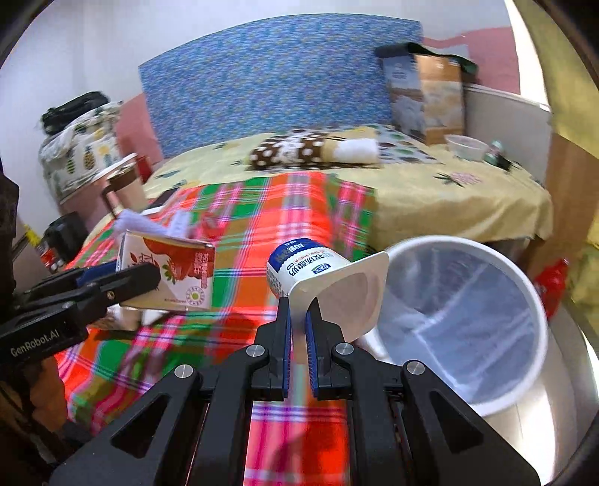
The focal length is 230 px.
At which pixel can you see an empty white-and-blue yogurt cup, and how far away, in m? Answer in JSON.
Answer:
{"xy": [311, 267], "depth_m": 0.125}

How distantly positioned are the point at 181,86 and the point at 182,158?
0.529 meters

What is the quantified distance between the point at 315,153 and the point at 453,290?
0.623 m

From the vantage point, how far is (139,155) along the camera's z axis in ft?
4.417

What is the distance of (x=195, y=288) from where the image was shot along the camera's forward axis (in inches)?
6.04

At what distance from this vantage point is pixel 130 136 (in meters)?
1.271

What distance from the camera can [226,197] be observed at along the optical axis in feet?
1.483

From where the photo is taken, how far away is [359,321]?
14.4 centimetres

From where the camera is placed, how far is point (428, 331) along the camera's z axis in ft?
1.042

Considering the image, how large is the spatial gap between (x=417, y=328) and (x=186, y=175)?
1080mm

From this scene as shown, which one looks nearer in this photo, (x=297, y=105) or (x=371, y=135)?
(x=371, y=135)

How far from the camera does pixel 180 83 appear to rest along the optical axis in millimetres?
1109

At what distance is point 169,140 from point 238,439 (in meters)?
1.780

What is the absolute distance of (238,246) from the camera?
32.0cm

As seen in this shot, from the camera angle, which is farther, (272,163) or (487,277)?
(272,163)

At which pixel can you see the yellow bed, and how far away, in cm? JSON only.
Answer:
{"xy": [449, 202], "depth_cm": 52.8}

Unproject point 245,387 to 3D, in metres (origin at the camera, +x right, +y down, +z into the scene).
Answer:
(-0.014, 0.043, 0.061)

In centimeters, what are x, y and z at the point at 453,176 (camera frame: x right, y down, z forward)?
(54.1, -24.3, 61.5)

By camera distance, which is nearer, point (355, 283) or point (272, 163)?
point (355, 283)
